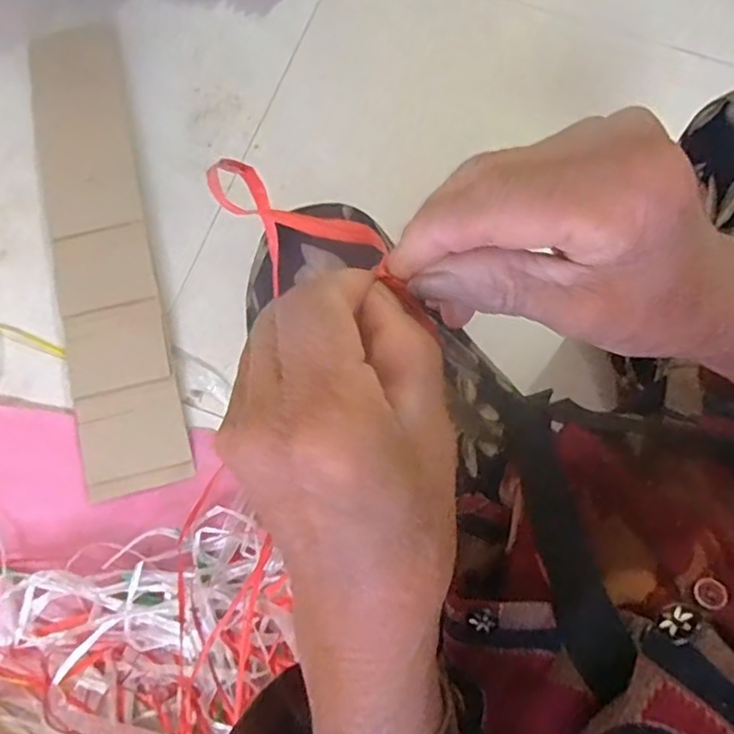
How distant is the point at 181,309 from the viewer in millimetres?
835

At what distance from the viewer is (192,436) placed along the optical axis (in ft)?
2.62

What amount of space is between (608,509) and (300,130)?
78.9 centimetres

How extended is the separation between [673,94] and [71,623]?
113.0 centimetres

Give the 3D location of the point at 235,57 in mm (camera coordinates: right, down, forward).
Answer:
(-201, -472, 936)

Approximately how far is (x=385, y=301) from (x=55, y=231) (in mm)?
797

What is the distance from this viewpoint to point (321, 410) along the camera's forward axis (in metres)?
0.15

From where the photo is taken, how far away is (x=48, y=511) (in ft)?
2.48

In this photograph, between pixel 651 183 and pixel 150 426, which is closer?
pixel 651 183

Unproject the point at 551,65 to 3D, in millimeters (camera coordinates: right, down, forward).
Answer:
(288, -470, 957)

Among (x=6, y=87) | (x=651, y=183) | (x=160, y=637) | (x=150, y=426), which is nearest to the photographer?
(x=651, y=183)

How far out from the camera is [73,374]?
814 mm

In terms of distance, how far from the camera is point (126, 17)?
3.109 feet

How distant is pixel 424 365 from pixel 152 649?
0.65 m

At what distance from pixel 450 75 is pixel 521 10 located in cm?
17.0

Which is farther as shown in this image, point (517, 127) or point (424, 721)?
point (517, 127)

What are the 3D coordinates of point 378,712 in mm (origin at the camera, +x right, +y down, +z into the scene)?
(4, 110, 195)

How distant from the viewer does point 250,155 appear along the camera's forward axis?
92.0 centimetres

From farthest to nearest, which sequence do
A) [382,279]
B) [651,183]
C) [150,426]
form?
[150,426]
[382,279]
[651,183]

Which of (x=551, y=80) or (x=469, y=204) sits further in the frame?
(x=551, y=80)

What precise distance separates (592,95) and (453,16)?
0.25 meters

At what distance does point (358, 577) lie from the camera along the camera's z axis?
17.5 cm

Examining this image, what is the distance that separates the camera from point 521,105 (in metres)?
0.94
